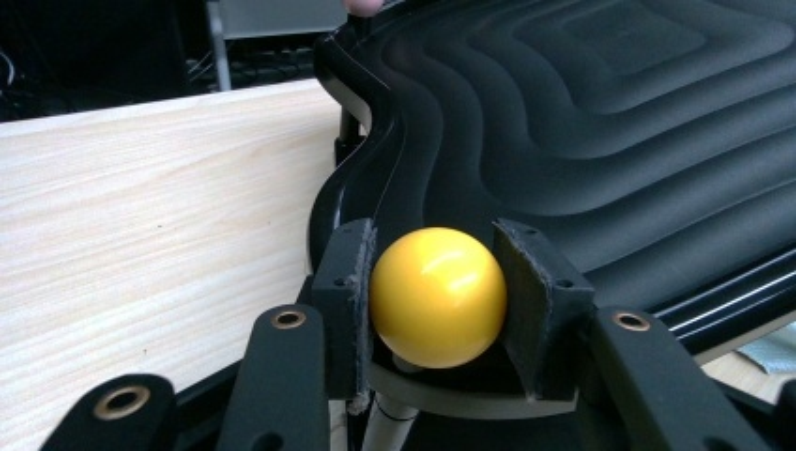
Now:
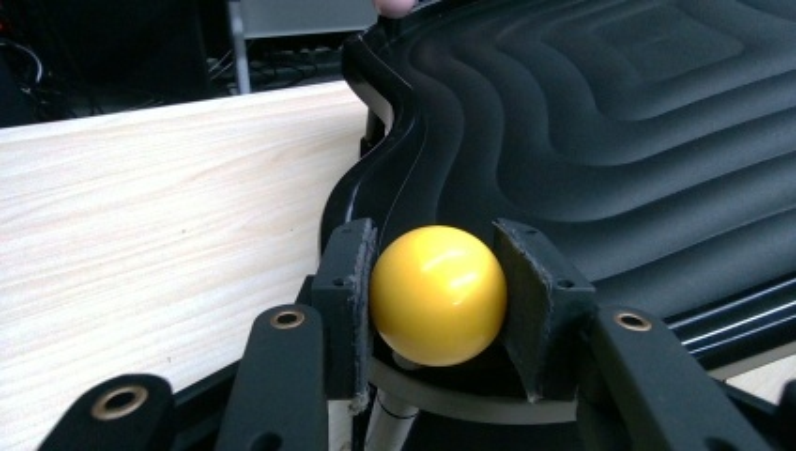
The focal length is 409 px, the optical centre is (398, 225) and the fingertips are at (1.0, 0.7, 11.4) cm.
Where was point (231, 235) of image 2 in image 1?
[208, 230]
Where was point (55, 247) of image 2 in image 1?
[28, 243]
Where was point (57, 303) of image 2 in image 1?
[29, 299]
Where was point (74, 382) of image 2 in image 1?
[49, 376]
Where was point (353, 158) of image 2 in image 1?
[330, 154]
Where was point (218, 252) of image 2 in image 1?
[194, 246]
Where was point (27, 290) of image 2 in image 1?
out of view
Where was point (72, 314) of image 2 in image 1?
[46, 309]
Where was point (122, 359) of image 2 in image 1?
[99, 352]
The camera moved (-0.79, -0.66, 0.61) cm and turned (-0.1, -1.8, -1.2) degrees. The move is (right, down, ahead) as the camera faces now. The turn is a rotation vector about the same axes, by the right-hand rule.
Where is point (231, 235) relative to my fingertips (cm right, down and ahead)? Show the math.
Same point in image 1: (208, 230)
Lens distortion: small
Without the rotation = (208, 230) rotated by (0.1, 1.8, 1.2) degrees = (223, 225)
Parallax in y = 225 − 235 = -10 px
Pixels from centre = 225 − 225 = 0 px
Depth = (focal length × move down − pixels from centre × move ahead) / parallax = (409 × (-0.66) − 0 × 0.61) / (-10) = (-269.94 − 0) / (-10) = -269.94 / (-10) = 27.0 cm
Right of the camera = (x − centre x) × depth / focal length = (231 − 398) × 27.0 / 409 = -11.0 cm
Down from the camera = (y − centre y) × depth / focal length = (235 − 225) × 27.0 / 409 = 0.7 cm
From the fingertips = (right, down, depth) − fingertips = (-11.0, 0.7, 27.0) − (1.0, 0.7, 11.4) = (-12.0, 0.0, 15.6) cm
Between the fingers? no
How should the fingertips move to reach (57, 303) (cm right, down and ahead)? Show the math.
Same point in image 1: (29, 299)
Lens distortion: small
Without the rotation = (29, 299) rotated by (0.1, 1.8, 1.2) degrees = (50, 289)
Parallax in y = 289 − 303 = -14 px
Pixels from centre = 289 − 225 = 64 px
Depth = (focal length × move down − pixels from centre × move ahead) / parallax = (409 × (-0.66) − 64 × 0.61) / (-14) = (-269.94 − 39.04) / (-14) = -308.98 / (-14) = 22.1 cm
Right of the camera ≈ -18.7 cm
Down from the camera ≈ 4.2 cm
From the fingertips = (right, down, depth) − fingertips = (-18.7, 4.2, 22.1) − (1.0, 0.7, 11.4) = (-19.7, 3.5, 10.7) cm
Between the fingers? no
